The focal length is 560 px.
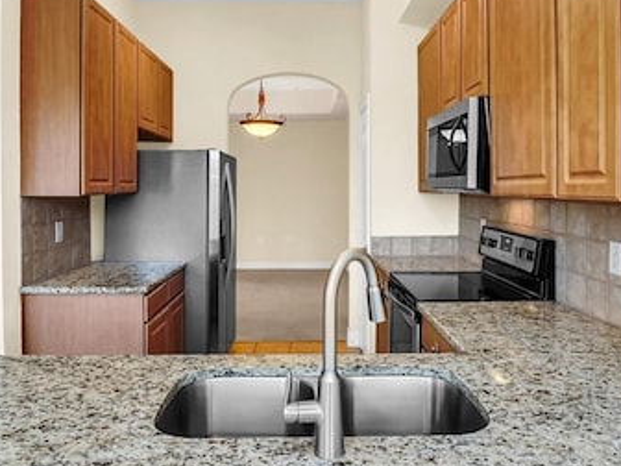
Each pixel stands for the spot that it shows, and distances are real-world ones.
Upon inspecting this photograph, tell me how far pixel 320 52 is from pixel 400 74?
0.96 metres

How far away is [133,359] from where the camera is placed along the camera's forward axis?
1489mm

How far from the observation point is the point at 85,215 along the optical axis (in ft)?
11.3

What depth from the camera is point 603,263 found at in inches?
76.7

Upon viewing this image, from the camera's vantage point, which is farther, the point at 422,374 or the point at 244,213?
the point at 244,213

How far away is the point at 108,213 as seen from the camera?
367 centimetres

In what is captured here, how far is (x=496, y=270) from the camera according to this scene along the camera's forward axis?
2.82 metres

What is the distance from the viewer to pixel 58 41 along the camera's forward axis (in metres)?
2.53

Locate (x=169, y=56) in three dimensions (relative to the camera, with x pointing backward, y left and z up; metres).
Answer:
(-4.43, 1.14, 1.42)

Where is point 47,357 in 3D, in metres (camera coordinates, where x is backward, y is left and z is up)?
(-1.52, 0.69, -0.32)

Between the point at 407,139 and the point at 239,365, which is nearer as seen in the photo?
the point at 239,365

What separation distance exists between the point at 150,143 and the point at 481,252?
277 cm

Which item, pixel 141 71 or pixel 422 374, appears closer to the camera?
pixel 422 374

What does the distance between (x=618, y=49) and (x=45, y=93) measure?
7.66 ft

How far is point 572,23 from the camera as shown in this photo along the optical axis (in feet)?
4.97

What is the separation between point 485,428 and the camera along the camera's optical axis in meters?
1.05

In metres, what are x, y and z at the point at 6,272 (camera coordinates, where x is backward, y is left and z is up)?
(-2.50, 1.33, -0.17)

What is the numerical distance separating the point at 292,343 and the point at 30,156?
9.26 feet

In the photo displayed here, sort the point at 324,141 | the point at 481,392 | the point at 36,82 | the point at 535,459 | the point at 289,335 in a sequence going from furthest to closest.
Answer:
1. the point at 324,141
2. the point at 289,335
3. the point at 36,82
4. the point at 481,392
5. the point at 535,459

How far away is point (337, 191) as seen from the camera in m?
9.48

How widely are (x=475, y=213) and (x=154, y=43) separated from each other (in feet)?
9.34

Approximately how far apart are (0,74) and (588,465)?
254 cm

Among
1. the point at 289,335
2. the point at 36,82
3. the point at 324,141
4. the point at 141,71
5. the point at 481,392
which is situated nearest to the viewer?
the point at 481,392
